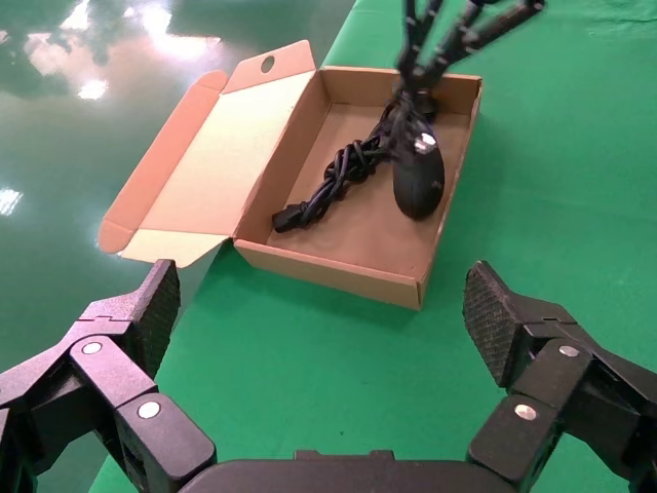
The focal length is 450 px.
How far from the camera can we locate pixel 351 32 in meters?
0.620

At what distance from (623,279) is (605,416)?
342mm

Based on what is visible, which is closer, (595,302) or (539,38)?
(595,302)

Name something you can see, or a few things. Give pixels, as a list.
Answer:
- power cord [341, 177]

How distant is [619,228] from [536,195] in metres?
0.074

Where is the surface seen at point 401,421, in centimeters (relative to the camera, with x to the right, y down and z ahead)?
(6.0, 14.4, 37.1)

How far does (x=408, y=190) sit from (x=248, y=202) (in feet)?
0.522

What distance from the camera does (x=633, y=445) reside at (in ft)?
0.339

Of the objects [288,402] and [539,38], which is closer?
[288,402]

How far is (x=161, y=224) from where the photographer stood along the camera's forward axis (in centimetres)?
51.6

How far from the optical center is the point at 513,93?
0.514 m

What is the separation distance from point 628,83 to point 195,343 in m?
0.524

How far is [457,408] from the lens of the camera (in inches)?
14.50

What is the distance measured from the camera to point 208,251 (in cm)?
44.8

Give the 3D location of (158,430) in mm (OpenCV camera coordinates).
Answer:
(-32, 34, 80)

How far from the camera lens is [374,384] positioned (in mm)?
390

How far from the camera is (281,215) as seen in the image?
1.552 ft
